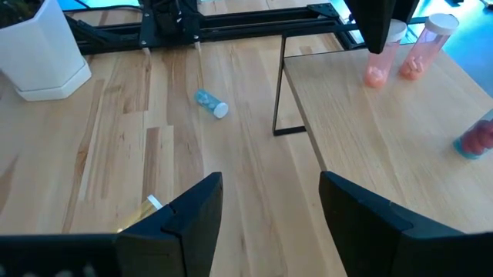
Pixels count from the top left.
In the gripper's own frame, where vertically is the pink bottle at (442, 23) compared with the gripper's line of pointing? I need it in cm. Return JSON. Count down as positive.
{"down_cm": -7.5}

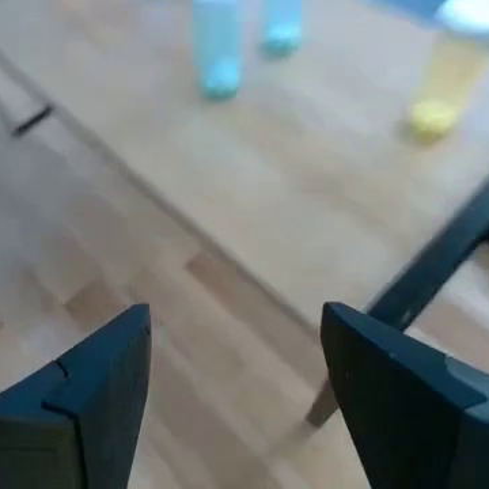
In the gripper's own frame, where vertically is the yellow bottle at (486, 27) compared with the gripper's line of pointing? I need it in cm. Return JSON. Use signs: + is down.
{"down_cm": -7.7}

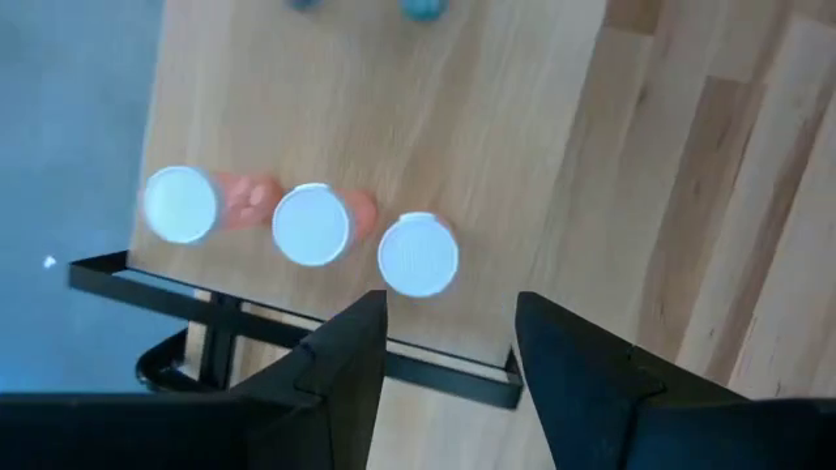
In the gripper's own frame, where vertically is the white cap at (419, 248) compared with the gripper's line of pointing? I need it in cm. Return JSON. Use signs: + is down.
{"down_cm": -0.5}

